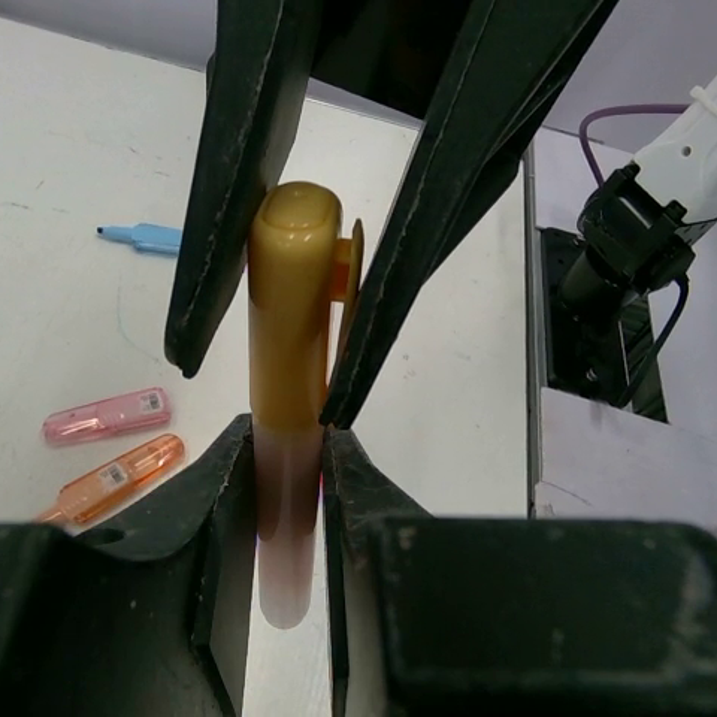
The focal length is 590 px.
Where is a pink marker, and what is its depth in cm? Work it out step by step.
Location: (141, 410)
Edges: (43, 434), (166, 403)
Apparent size = sqrt((166 - 43)**2 + (434 - 403)**2) = 127 px
Real size ~ 8.4 cm
Depth = focal length * real size / apparent size = 590 * 8.4 / 127 = 39.0 cm
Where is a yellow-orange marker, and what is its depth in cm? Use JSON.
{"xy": [303, 269], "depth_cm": 8.8}
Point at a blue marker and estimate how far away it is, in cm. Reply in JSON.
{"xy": [148, 238], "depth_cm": 50.4}
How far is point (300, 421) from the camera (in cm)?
11.2
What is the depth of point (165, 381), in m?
0.441
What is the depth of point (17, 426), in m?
0.402
